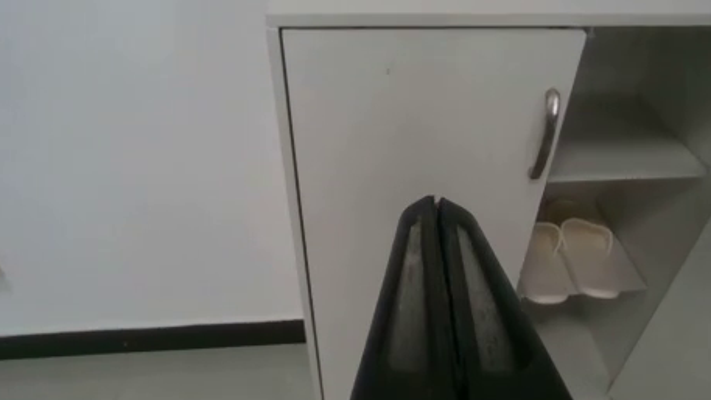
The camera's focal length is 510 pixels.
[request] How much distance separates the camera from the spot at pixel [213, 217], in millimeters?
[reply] 911 millimeters.
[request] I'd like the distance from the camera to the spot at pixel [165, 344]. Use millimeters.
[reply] Depth: 1110 millimeters.
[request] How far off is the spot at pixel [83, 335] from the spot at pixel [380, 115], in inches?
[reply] approx 36.6 inches
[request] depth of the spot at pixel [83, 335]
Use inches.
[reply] Estimated at 42.5 inches.
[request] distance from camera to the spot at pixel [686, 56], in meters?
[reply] Estimated at 0.682 meters.
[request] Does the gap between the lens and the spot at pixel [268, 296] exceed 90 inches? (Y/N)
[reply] N
